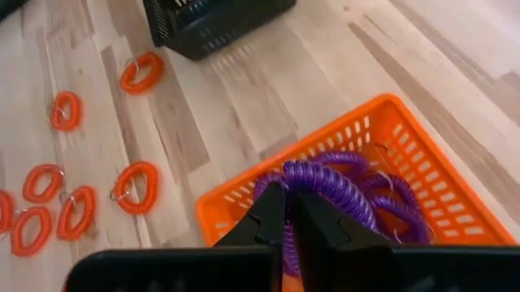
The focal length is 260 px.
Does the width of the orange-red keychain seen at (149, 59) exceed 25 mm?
yes

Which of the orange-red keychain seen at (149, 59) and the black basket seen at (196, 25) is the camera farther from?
orange-red keychain

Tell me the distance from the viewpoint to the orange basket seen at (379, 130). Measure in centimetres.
19.1

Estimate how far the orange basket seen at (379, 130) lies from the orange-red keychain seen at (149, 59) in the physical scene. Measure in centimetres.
27.6

